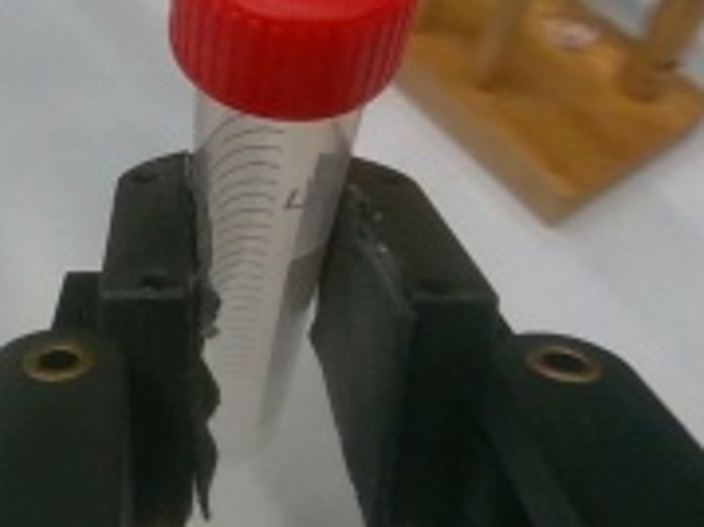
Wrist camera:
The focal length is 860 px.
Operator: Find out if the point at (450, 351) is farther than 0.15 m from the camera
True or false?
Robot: False
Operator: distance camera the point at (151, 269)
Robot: 7.7 cm
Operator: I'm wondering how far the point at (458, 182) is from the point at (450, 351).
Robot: 18.7 cm
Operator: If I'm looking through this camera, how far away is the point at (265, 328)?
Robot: 9.6 cm
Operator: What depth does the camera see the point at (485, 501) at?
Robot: 8.2 cm
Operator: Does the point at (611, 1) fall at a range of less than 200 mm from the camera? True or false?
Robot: False
